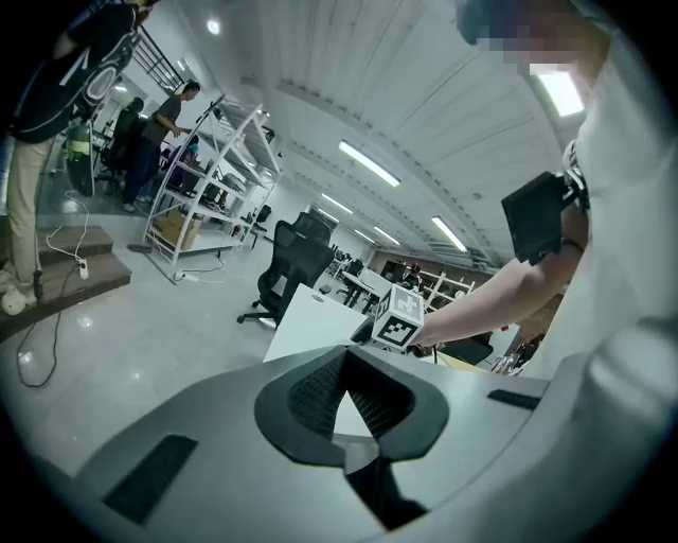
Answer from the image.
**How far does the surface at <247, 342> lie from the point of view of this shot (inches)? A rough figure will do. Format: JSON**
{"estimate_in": 45}

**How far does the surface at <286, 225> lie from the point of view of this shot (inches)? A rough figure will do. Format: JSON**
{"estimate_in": 43}

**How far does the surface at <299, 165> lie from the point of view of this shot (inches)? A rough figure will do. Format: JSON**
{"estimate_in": 175}

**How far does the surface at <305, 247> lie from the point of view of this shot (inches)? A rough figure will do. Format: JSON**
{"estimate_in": 43}

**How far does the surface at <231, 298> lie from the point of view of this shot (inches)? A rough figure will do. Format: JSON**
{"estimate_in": 60}

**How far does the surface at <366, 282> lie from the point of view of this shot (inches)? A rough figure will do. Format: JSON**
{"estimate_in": 105}

